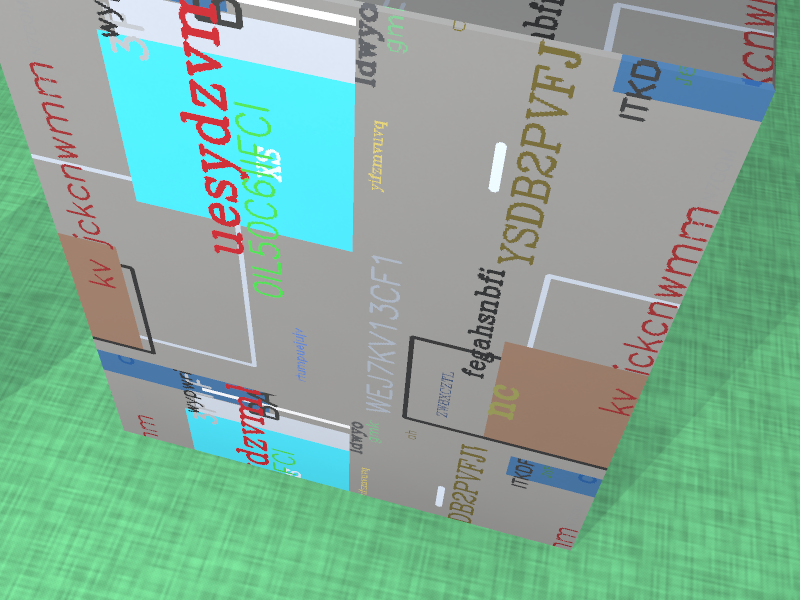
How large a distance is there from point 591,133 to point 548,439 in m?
0.112

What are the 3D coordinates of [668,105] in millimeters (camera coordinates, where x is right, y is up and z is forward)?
(50, 36, 178)

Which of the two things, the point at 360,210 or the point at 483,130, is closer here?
the point at 483,130

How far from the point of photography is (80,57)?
20.8 centimetres

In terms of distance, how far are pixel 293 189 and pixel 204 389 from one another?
104 millimetres

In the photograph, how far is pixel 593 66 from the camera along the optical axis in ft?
0.576

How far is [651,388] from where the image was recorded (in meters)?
0.363

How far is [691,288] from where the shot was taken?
0.396 m

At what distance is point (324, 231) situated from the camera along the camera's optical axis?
0.230 metres

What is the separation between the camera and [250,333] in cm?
27.2

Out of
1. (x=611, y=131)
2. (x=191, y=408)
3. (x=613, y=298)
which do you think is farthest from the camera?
(x=191, y=408)

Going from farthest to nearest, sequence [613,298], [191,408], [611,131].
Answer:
[191,408], [613,298], [611,131]

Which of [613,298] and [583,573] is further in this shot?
[583,573]

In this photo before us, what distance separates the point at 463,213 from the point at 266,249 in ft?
0.184

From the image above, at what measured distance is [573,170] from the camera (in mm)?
195

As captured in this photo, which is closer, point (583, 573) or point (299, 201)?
point (299, 201)

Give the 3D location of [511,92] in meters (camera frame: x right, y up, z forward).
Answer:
(0.022, 0.040, 0.185)

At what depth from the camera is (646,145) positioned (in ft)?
0.609

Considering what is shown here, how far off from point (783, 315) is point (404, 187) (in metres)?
0.239

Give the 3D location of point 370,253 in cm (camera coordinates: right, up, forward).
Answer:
(-0.7, 1.1, 23.2)

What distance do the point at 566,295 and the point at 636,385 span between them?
0.119ft

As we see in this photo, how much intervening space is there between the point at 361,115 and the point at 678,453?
0.676 ft

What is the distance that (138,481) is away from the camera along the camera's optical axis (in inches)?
12.93
